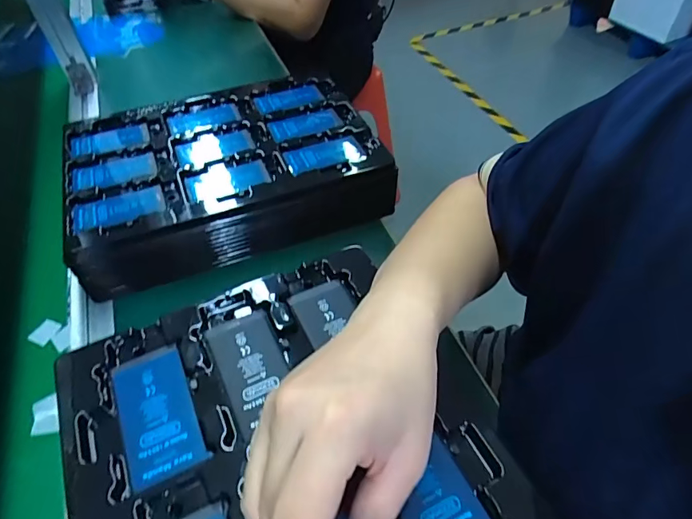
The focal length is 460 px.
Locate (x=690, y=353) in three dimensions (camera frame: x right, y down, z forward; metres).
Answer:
(0.141, 0.039, 0.188)

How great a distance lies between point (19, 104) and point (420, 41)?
179.5cm

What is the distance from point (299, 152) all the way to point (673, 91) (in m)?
0.358

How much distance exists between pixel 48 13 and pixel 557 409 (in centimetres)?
81.8

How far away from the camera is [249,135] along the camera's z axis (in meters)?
0.532

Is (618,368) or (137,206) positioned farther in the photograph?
(137,206)

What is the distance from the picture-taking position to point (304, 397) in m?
0.188

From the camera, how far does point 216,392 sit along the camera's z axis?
289 mm

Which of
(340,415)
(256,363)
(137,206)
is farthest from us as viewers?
(137,206)

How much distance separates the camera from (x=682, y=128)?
0.200 metres

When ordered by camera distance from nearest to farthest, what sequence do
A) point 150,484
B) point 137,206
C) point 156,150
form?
point 150,484
point 137,206
point 156,150

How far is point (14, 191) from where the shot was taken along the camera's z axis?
25.88 inches

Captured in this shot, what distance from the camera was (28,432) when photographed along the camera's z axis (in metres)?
0.377

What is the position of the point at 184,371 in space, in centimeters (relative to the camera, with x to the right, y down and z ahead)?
(-10.5, 7.3, 29.6)

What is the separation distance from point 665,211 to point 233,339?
25.6cm

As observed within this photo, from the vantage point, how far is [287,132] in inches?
20.78

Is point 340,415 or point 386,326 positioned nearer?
point 340,415

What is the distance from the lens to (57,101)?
72.8 centimetres

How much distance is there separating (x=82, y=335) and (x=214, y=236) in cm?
15.4

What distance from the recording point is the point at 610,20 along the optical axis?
2065 mm

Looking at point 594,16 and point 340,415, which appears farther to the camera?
point 594,16

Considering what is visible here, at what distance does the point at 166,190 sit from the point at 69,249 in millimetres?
106

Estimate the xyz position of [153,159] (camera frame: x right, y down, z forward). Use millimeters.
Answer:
(-208, -109, 495)
